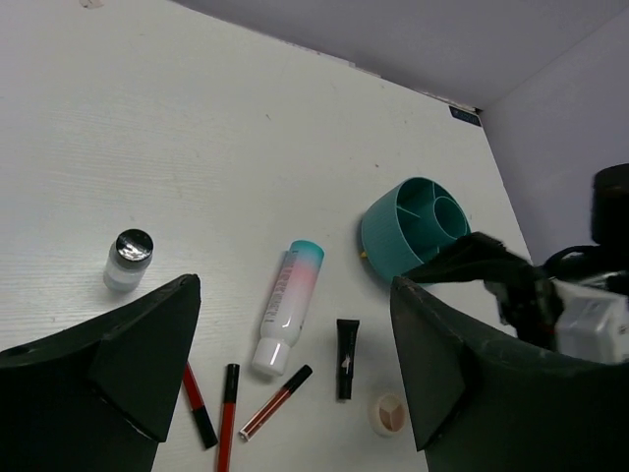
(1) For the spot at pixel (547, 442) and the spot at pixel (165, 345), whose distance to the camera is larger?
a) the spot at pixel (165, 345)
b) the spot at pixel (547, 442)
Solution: a) the spot at pixel (165, 345)
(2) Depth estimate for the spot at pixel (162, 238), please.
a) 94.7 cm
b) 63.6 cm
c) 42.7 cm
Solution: c) 42.7 cm
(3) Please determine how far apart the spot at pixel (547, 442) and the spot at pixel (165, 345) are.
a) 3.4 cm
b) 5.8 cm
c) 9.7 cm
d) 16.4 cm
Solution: c) 9.7 cm
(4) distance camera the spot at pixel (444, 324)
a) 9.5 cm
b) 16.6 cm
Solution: a) 9.5 cm
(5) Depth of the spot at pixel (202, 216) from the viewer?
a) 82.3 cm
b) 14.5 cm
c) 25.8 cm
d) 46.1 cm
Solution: d) 46.1 cm
